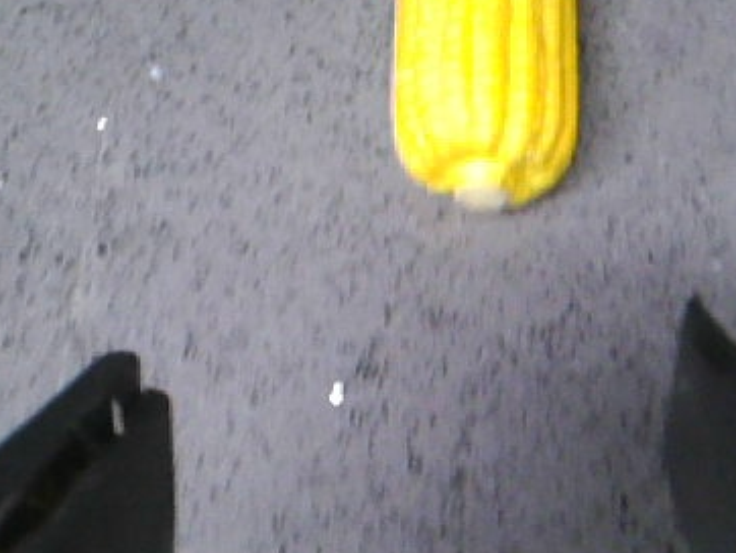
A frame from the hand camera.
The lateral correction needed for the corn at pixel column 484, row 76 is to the right.
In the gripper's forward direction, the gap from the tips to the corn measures 13.9 cm.
